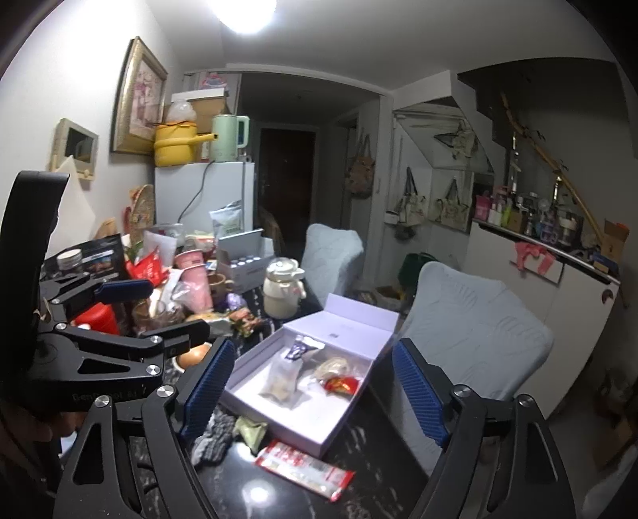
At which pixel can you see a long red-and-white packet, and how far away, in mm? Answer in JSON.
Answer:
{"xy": [304, 469], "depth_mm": 273}

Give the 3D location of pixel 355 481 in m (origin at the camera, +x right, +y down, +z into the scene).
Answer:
(0.061, 0.308, 0.262)

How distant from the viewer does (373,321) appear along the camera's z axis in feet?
2.204

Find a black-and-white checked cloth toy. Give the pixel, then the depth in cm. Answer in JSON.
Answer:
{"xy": [214, 436], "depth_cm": 29.5}

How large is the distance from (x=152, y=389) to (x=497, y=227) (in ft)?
5.769

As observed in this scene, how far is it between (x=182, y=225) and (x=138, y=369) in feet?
2.322

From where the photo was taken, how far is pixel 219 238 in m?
0.735

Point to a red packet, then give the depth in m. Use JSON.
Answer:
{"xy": [341, 386], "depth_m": 0.419}

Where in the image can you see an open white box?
[256, 403]

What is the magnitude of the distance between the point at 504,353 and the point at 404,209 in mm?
1816

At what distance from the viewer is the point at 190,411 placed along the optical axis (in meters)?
0.067

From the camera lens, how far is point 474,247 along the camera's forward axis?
145.9 centimetres

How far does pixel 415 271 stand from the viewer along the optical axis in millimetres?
2080

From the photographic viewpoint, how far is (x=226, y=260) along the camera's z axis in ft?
2.422

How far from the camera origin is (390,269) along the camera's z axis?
7.537 feet

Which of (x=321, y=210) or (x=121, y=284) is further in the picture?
(x=321, y=210)

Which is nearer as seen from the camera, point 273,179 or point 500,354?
point 500,354

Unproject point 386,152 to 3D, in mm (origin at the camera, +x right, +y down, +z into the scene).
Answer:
(621, -1034, 1872)

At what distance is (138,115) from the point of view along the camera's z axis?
0.683m

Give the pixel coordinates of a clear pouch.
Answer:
(281, 379)

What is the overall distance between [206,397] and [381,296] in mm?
2237

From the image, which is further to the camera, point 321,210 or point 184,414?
point 321,210

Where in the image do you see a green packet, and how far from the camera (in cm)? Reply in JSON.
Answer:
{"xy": [252, 432], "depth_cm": 32.0}
